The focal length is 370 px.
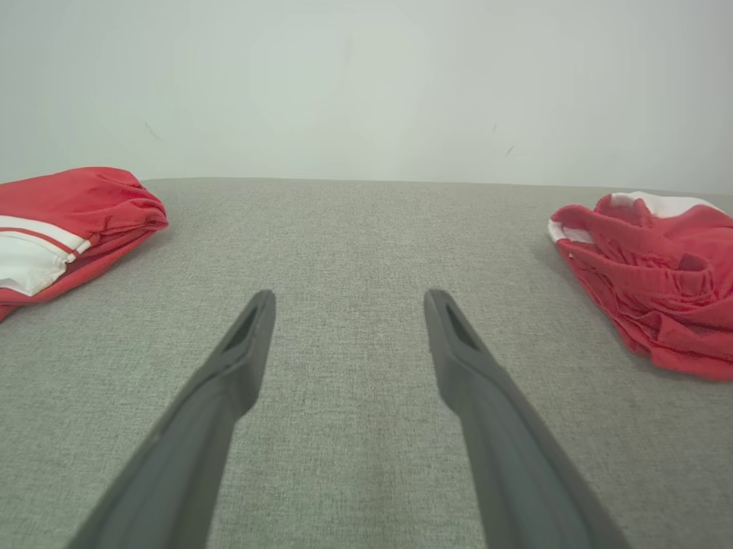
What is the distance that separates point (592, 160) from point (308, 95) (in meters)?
0.483

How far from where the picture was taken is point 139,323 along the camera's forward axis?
0.769 feet

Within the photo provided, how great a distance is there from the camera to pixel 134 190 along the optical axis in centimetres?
28.7

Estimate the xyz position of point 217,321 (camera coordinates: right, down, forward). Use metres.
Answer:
(-0.098, 0.031, 0.237)

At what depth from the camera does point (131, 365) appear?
0.684 feet

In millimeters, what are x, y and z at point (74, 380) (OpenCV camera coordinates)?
(-170, 61, 199)

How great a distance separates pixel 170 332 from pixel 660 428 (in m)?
0.288

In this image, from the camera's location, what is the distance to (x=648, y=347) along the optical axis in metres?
0.221

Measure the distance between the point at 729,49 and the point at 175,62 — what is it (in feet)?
2.743

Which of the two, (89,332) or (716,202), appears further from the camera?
(716,202)

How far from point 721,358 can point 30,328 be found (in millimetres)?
434

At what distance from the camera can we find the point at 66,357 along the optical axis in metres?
0.211

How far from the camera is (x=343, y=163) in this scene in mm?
634

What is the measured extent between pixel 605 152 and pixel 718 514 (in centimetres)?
61.7

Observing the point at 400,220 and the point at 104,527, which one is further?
the point at 400,220

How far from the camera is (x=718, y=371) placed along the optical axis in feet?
0.701

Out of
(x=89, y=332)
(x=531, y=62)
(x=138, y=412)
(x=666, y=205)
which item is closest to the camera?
(x=138, y=412)

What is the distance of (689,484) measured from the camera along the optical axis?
0.577 ft

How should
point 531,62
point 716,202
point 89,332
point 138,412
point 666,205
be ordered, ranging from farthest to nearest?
point 531,62
point 716,202
point 666,205
point 89,332
point 138,412

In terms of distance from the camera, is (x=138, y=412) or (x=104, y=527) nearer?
(x=104, y=527)

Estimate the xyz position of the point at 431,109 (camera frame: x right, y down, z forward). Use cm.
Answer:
(10.1, -25.9, 59.7)

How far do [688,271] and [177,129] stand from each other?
666 mm

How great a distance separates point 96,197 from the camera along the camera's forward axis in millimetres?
270
